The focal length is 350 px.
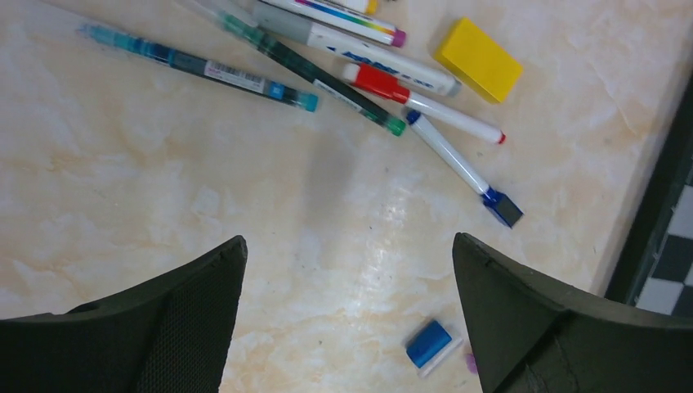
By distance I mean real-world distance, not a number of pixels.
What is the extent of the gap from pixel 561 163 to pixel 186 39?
0.812 ft

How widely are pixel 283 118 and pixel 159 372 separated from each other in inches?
5.88

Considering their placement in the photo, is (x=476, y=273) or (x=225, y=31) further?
(x=225, y=31)

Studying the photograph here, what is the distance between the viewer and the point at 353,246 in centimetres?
22.7

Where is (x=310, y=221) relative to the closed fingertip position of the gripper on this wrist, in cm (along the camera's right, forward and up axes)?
(-2.6, 6.9, 0.4)

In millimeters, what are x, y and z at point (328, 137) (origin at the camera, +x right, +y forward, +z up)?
(-14, 209, 35)

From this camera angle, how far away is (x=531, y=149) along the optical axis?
23.8cm

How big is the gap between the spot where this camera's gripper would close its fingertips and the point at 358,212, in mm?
75

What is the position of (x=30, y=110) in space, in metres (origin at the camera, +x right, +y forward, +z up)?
(-0.161, 0.175, 0.043)

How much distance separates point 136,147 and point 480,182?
0.667 ft

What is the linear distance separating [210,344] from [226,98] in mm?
133

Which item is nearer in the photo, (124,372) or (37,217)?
(124,372)

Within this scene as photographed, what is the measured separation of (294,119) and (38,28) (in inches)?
5.06

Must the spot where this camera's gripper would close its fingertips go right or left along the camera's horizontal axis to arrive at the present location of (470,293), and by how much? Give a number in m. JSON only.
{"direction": "right", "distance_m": 0.042}

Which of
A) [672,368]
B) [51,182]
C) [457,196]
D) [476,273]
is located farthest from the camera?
[457,196]

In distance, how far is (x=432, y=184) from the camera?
229 millimetres

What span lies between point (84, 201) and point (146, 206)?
31 mm

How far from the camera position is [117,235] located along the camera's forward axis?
19.7cm

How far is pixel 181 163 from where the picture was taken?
0.195m

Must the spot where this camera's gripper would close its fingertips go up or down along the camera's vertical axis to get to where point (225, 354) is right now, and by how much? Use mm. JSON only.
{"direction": "down", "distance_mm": 35}

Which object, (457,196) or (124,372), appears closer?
(124,372)

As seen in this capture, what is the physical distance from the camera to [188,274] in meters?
0.098

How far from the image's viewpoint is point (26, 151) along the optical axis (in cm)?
17.9

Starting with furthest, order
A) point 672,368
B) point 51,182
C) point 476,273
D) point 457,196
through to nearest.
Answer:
point 457,196 > point 51,182 > point 476,273 > point 672,368

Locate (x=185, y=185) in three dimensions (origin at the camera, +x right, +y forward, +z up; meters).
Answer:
(-0.094, 0.198, 0.006)

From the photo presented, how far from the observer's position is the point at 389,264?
9.29 inches

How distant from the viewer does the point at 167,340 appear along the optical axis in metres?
0.081
